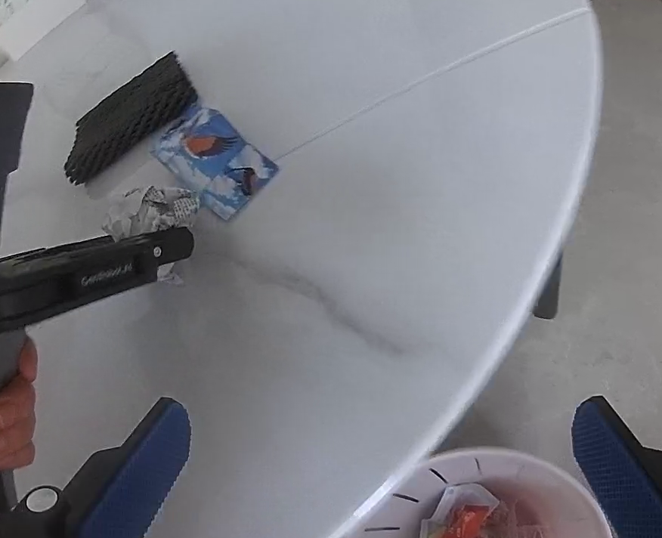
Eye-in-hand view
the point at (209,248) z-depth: 28.1 cm
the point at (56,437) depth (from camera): 26.2 cm
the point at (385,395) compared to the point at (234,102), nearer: the point at (385,395)
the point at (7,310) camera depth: 13.9 cm
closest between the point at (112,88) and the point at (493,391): the point at (112,88)
